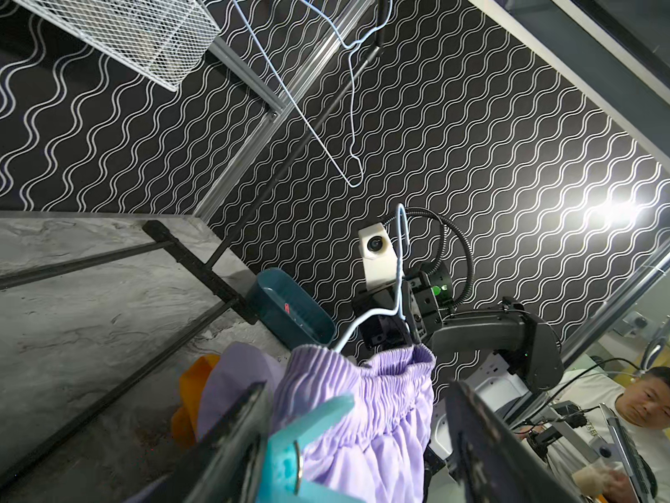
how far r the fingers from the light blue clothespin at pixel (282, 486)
0.034 m
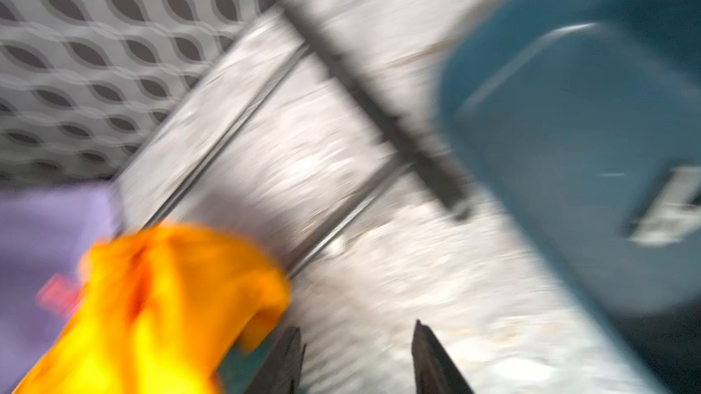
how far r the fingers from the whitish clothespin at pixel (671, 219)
0.228 m
